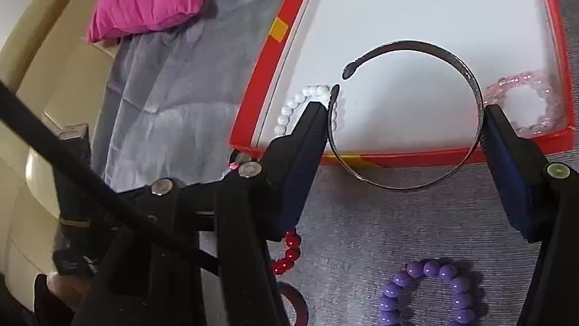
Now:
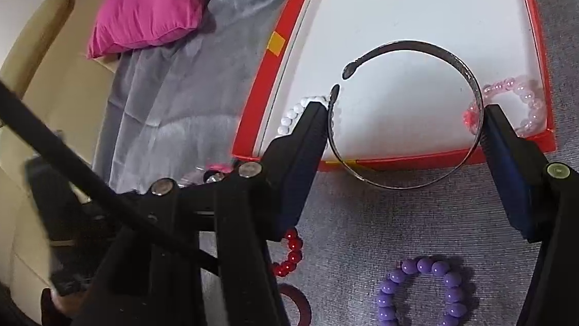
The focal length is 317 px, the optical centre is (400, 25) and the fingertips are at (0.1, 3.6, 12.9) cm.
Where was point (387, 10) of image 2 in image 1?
out of view
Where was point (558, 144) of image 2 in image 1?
[577, 143]
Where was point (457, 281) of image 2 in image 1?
[466, 286]
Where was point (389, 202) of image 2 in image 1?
[393, 200]
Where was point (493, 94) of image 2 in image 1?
[508, 88]
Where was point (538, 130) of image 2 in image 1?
[556, 127]
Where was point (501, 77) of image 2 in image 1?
[517, 70]
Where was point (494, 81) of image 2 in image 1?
[510, 74]
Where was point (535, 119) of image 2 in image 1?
[552, 115]
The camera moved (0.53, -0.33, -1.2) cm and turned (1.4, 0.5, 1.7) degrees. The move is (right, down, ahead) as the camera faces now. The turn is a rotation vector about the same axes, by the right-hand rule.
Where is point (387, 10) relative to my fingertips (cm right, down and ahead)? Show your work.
Same point in image 1: out of view, so can't triangulate
Depth by eye ~ 30.4 cm
Right of the camera = (x - centre x) * depth / focal length = (387 - 400) * 30.4 / 317 = -1.2 cm
Down from the camera = (y - centre y) * depth / focal length = (10 - 25) * 30.4 / 317 = -1.4 cm
From the fingertips = (right, down, depth) - fingertips = (-1.2, -1.4, 30.4) - (0.1, 3.6, 12.9) = (-1.3, -5.0, 17.5) cm
Would the fingertips close on that exact spot? no
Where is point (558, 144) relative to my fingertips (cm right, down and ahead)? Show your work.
Same point in image 1: (577, 143)
Lens distortion: too large to triangulate
Depth by eye ~ 15.4 cm
Right of the camera ~ 8.9 cm
Down from the camera ~ 6.7 cm
From the fingertips = (right, down, depth) - fingertips = (8.9, 6.7, 15.4) - (0.1, 3.6, 12.9) = (8.8, 3.1, 2.5) cm
Would the fingertips close on that exact spot? no
